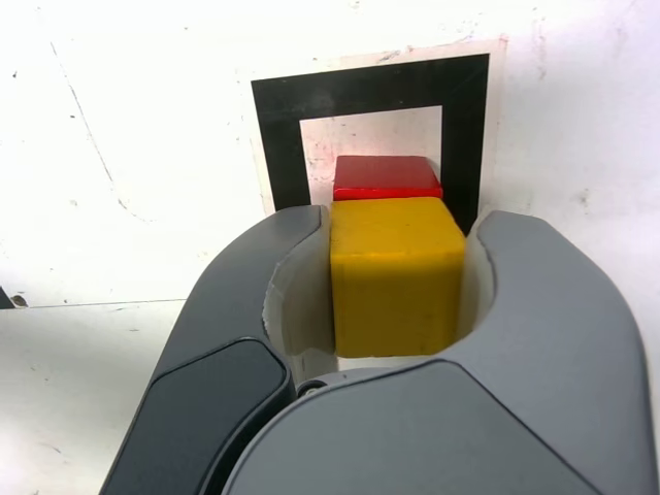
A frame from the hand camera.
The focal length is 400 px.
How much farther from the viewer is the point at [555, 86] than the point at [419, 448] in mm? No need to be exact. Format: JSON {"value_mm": 111}
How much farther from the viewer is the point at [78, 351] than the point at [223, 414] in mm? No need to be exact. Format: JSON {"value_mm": 192}
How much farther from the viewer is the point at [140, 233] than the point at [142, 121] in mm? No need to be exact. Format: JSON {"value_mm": 29}
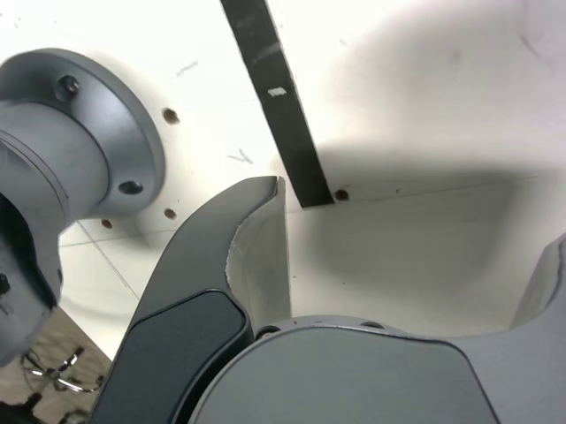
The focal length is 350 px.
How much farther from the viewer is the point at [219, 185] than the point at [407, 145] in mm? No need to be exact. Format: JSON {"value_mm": 41}
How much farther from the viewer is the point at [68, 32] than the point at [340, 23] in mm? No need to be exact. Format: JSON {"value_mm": 30}
